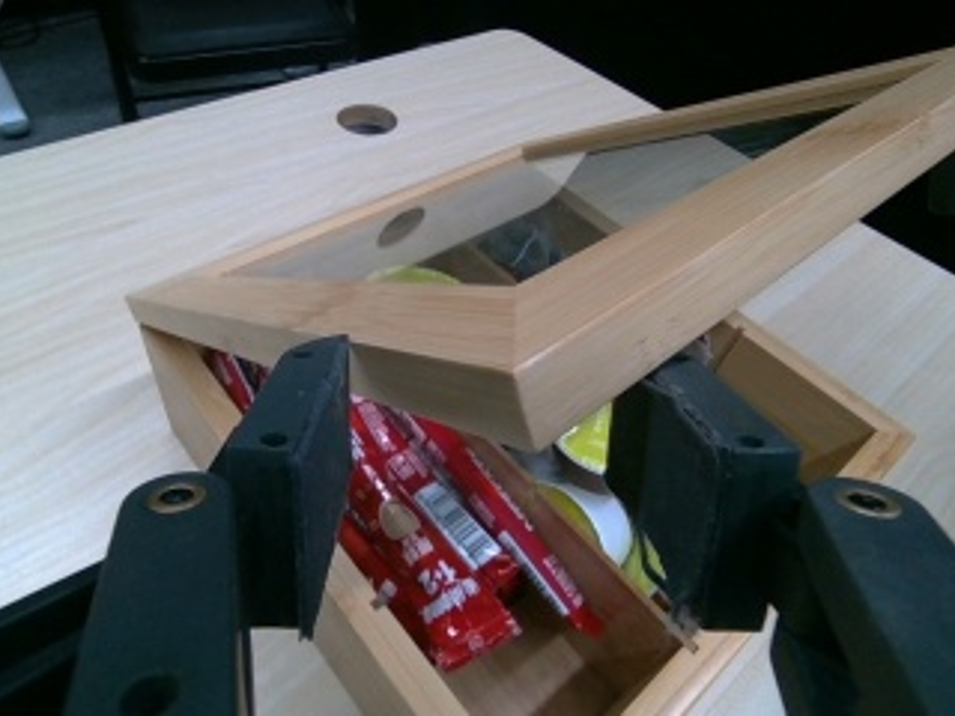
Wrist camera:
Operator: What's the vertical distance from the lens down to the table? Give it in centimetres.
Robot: 27.2
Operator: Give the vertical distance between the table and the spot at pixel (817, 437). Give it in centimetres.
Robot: 5.1
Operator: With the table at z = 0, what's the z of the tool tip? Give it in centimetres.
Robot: 18.4
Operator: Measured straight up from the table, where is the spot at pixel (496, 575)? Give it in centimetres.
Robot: 6.2
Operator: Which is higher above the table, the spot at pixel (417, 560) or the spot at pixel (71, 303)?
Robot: spot at pixel (417, 560)
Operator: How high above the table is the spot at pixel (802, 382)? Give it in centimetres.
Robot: 7.1
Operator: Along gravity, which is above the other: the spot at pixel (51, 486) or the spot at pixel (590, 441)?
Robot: spot at pixel (590, 441)
